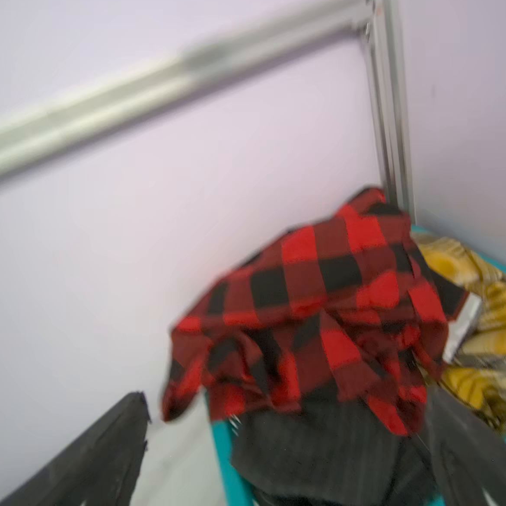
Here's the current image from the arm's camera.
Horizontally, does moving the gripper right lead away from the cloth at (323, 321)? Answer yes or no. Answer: no
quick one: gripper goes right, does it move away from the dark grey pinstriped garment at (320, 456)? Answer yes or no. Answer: no
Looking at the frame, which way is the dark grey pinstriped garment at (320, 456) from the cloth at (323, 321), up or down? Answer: down
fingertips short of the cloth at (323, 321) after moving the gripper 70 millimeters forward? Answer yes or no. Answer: yes
